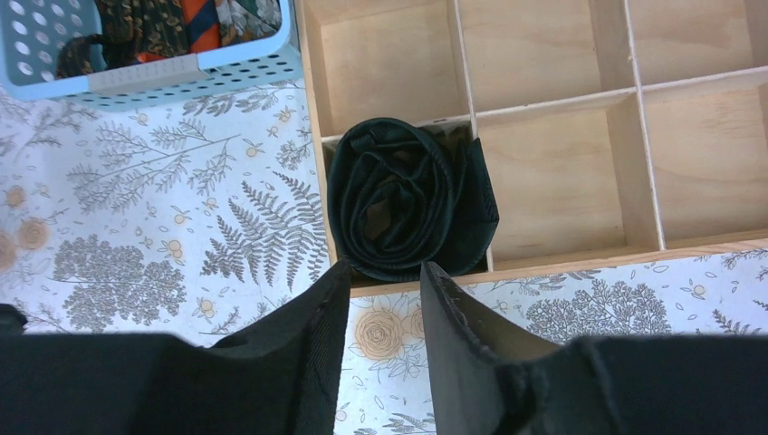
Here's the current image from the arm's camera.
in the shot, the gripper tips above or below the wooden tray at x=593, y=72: below
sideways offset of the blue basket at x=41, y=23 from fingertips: left by 0.259 m
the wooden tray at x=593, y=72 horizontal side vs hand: right
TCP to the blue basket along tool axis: 0.219 m
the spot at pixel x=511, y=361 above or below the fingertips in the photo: below
